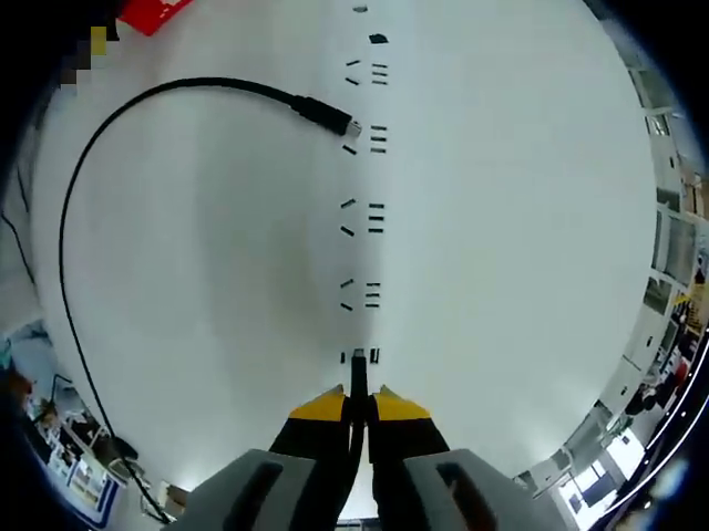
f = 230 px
What's the distance from my viewpoint to the spot at pixel (215, 393)? Tell me briefly.
Answer: About 0.146 metres.
In this picture, how far from the camera is the spot at pixel (198, 191)? Tell me briefly.
Answer: It's roughly 0.101 metres from the lens.
what is distance of the spot at pixel (214, 246) to the camera
Tell me briefly.
Answer: Its depth is about 0.112 metres.
What depth would a depth sensor at the camera report for the spot at pixel (209, 235)? Tell me briefly.
Answer: Roughly 0.109 metres.
Find how much deeper the spot at pixel (246, 406) is than the spot at pixel (276, 247) in this image. Tell me briefly.
Answer: Roughly 0.036 metres farther from the camera.
Check: the spot at pixel (361, 204) nearer than 0.17 metres to camera? Answer yes or no.
Answer: yes
